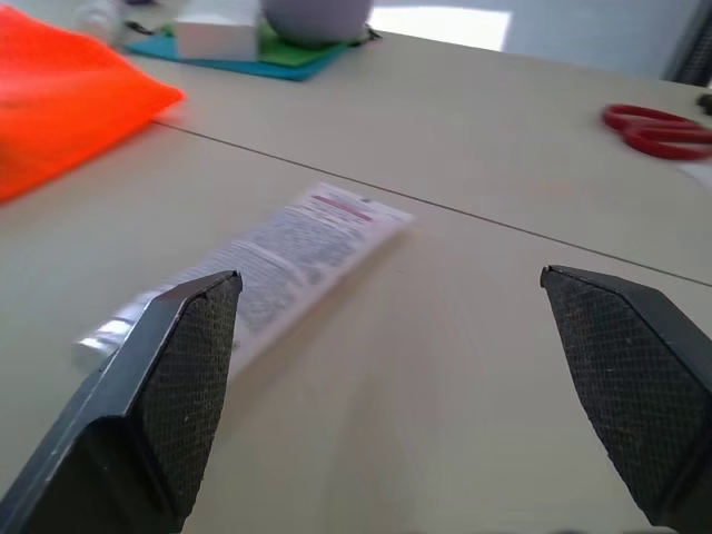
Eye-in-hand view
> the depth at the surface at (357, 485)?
approximately 125 mm
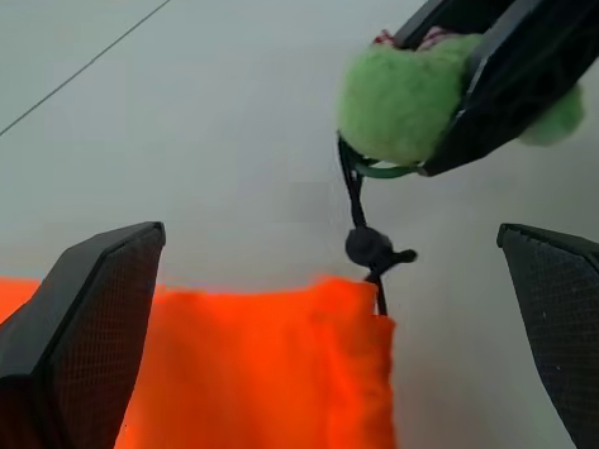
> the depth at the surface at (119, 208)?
approximately 199 mm
